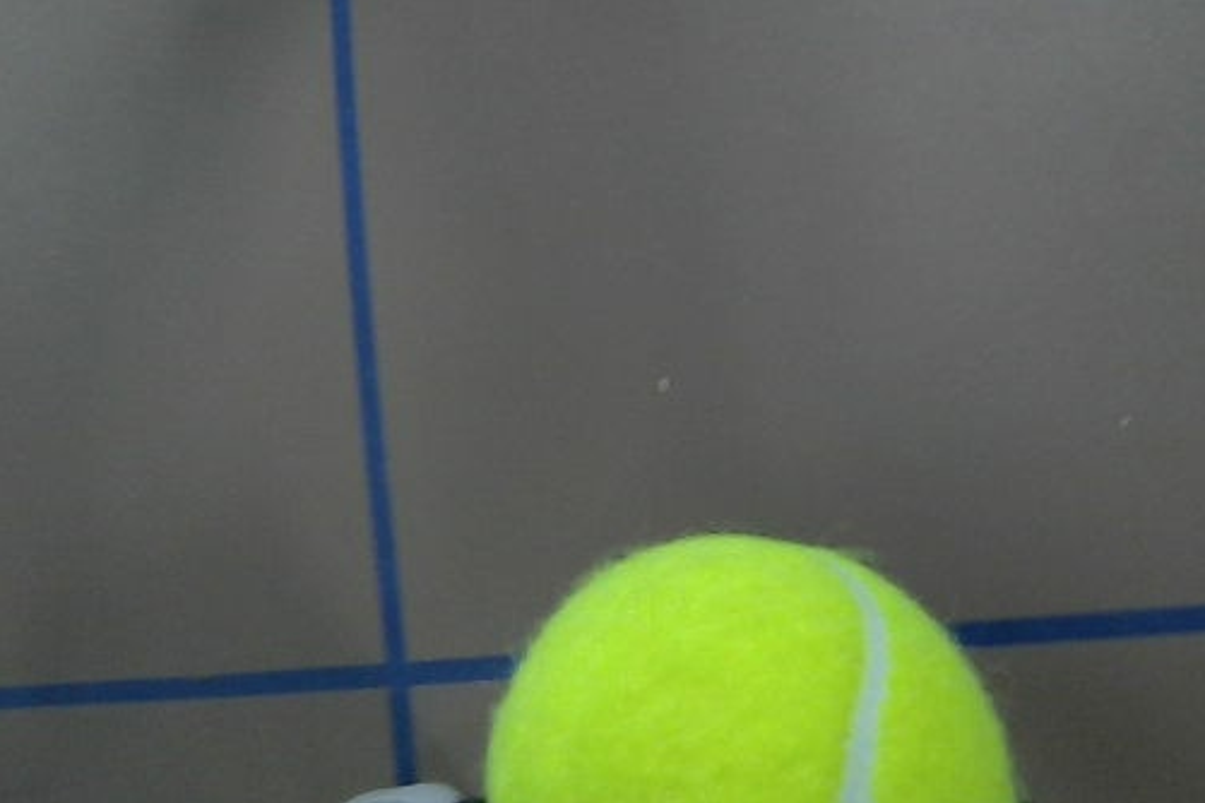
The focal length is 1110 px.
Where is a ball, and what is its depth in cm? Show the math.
Pixel: (729, 679)
Endpoints: (513, 679), (977, 679)
Span in pixels = 977 - 513 = 464 px
Real span ≈ 6.1 cm
Depth = focal length × real span / span in pixels = 1110 × 6.1 / 464 = 14.6 cm
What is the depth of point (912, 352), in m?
0.450
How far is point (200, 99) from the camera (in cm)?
54.1
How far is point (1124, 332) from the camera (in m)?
0.433
